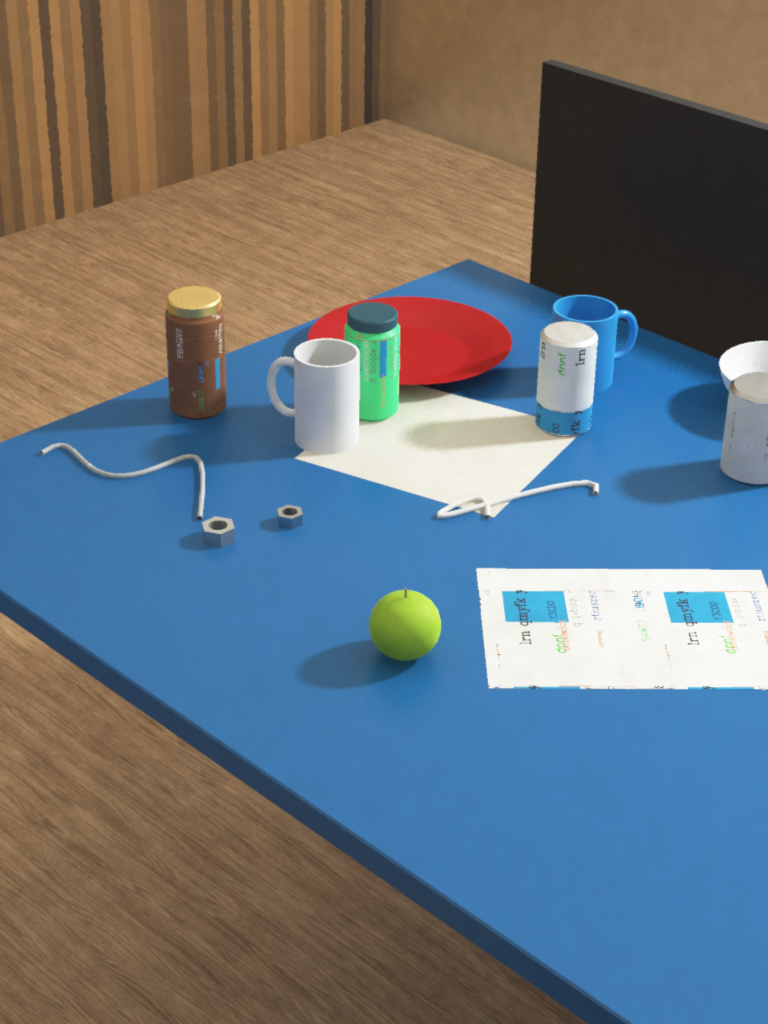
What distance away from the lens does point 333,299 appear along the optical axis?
463.3 centimetres

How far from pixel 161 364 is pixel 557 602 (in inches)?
99.96

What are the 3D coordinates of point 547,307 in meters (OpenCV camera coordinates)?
(0.219, -0.274, 2.520)

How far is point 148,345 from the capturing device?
4.395 metres

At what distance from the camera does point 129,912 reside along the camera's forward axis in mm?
2758

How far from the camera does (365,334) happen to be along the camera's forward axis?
2.172 m

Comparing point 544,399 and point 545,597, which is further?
point 544,399

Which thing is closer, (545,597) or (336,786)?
(336,786)

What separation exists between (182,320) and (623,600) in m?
0.621

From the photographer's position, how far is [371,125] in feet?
18.825

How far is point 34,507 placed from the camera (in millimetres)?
2050

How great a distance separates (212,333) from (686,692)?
732 mm

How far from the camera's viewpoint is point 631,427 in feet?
7.315

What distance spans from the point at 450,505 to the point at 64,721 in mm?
1303

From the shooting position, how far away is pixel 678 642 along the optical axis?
1.845m

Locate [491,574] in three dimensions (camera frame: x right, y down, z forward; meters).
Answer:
(0.111, 0.065, 1.947)

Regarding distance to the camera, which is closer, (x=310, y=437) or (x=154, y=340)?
(x=310, y=437)
